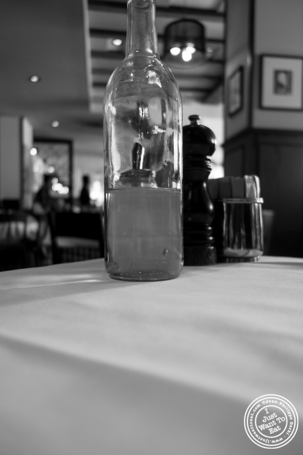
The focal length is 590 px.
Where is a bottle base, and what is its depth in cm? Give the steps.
Location: (145, 276)
Edge pixels: (109, 277), (179, 275)
Size in the image = sqrt((179 - 109)^2 + (277 - 275)^2) = 70 px
True size ≈ 7.0 cm
Distance from the camera = focal length * true size / size in the image = 590 * 7.0 / 70 = 59.0 cm
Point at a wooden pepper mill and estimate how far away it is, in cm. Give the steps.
Location: (198, 194)
Edge pixels: (196, 115), (198, 264)
Size in the image = sqrt((198 - 196)^2 + (264 - 115)^2) = 149 px
True size ≈ 17.0 cm
Distance from the camera = focal length * true size / size in the image = 590 * 17.0 / 149 = 67.3 cm
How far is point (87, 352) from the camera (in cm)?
45.3
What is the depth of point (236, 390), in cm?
43.6
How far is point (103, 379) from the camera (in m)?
0.447
